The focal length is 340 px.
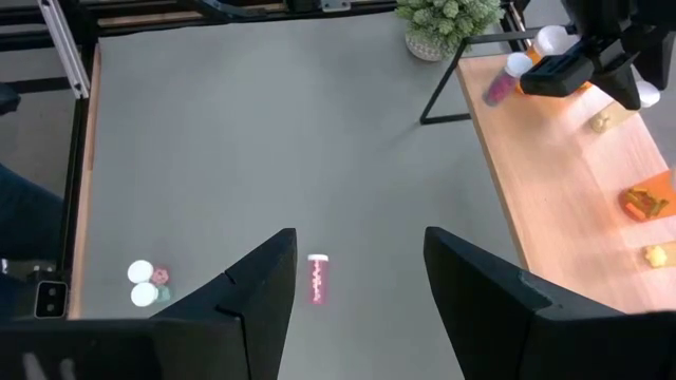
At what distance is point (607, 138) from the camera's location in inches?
15.14

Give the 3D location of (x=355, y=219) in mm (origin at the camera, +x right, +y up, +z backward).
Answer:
(29, -43, -491)

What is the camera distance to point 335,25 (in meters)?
0.616

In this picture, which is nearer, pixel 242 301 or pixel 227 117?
pixel 242 301

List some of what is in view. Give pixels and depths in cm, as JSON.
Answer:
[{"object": "pink bottle", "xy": [316, 277], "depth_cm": 45.7}]

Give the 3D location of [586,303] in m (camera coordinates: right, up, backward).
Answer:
(0.046, -0.021, -0.062)

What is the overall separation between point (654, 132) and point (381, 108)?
0.453 metres

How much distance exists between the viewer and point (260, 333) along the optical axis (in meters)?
0.067

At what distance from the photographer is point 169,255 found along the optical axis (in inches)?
18.24

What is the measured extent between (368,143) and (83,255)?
1.408ft

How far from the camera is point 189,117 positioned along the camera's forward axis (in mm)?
539

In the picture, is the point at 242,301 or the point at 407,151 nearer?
the point at 242,301

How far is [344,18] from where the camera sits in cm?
62.2

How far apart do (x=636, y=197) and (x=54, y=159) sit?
745 millimetres

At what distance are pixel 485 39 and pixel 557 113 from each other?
0.416ft

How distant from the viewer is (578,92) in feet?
1.330

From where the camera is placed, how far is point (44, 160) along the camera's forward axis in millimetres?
508

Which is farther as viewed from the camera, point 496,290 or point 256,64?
point 256,64
